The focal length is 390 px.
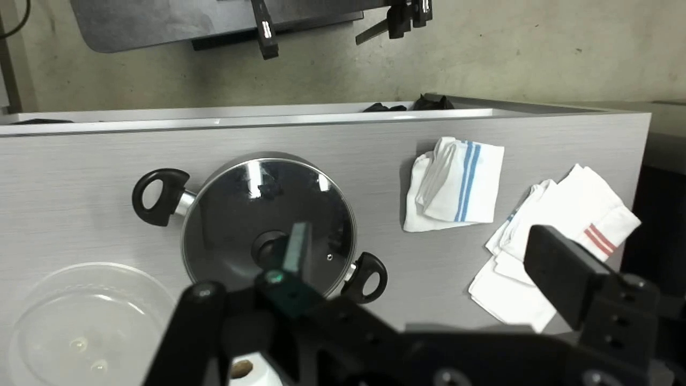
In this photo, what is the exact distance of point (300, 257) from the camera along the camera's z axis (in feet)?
0.422

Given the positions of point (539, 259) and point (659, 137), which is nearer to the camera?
point (539, 259)

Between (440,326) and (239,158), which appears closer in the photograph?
(239,158)

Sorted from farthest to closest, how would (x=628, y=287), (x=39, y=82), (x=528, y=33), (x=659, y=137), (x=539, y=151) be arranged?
1. (x=528, y=33)
2. (x=39, y=82)
3. (x=659, y=137)
4. (x=539, y=151)
5. (x=628, y=287)

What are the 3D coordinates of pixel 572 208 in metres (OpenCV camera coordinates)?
(0.447, 0.028, 0.768)

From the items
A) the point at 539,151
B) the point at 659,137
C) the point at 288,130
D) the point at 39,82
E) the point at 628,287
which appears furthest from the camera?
the point at 39,82

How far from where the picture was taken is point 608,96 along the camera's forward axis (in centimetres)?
183.8

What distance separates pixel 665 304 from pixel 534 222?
0.695 metres

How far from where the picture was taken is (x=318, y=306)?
0.096 meters

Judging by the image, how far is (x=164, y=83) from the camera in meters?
1.438

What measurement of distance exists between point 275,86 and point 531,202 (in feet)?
3.559

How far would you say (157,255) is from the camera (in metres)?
0.652

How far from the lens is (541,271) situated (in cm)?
14.9

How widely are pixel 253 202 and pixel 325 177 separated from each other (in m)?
0.109

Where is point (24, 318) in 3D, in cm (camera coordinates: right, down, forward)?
(-48.0, 18.9, 59.4)

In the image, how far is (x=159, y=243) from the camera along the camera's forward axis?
648 mm

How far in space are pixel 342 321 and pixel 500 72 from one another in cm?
183.3

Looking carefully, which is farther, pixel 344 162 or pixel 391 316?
pixel 391 316

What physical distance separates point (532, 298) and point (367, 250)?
37.7 cm

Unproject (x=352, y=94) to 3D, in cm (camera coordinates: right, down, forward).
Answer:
(3.9, -40.5, 159.6)

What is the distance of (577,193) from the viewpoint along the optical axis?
767 mm

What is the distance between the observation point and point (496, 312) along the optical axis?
806 millimetres

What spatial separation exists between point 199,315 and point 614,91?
223.4 cm
